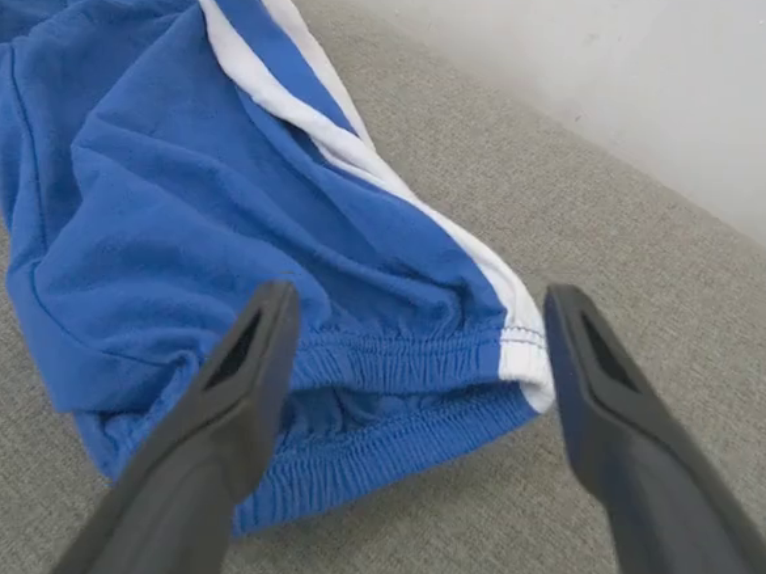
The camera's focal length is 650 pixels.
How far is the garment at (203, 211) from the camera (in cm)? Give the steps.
Actual span ≈ 13.5 cm
Opposite edges: (8, 292), (370, 143)
Apparent span = √((370 - 8)² + (292 - 143)²) = 391 px
Distance from the camera = focal length · actual span / apparent span = 650 · 13.5 / 391 = 22.4 cm
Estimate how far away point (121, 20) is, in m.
0.312
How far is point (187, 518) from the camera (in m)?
0.069
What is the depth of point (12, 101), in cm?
24.2
